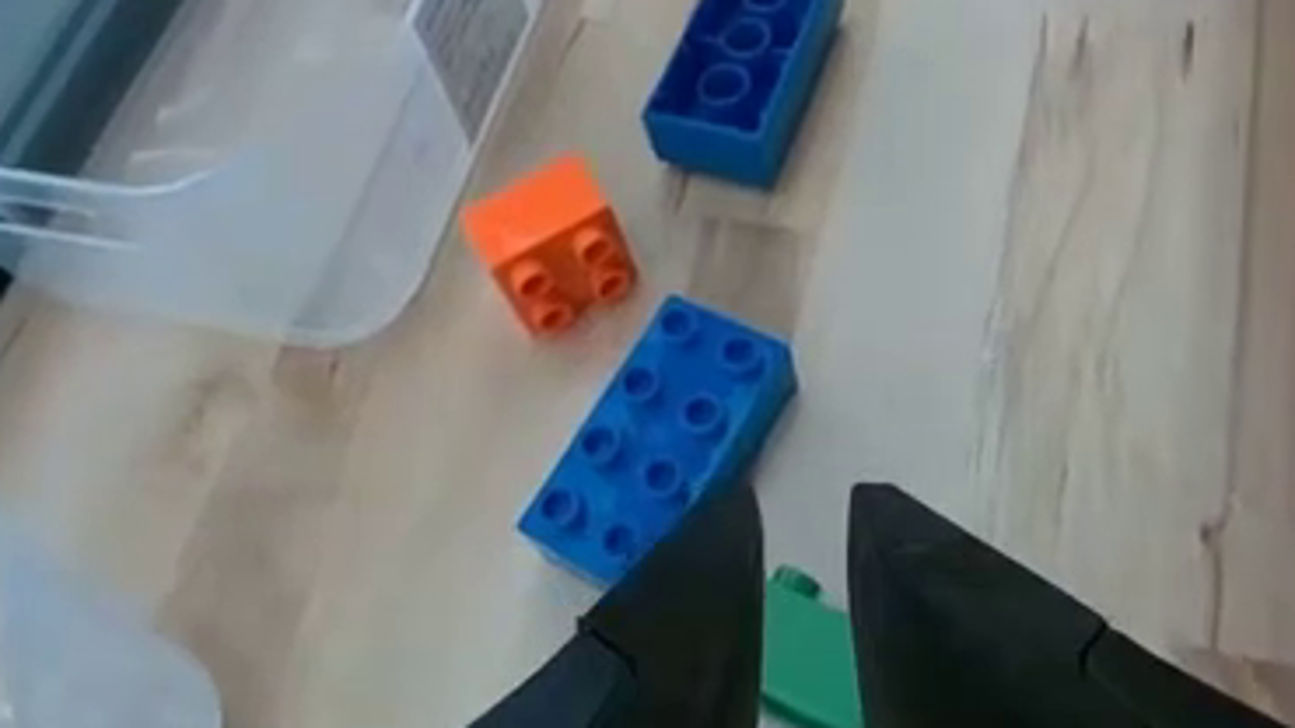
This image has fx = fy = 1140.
Which way does the small orange block at x=547, y=239 slide in the picture if it's pulled away from the green block at x=810, y=694, right or left?
left
If the robot grabbed the small orange block at x=547, y=239 when it meant to grab the green block at x=810, y=694, did it err to the right or left?
left
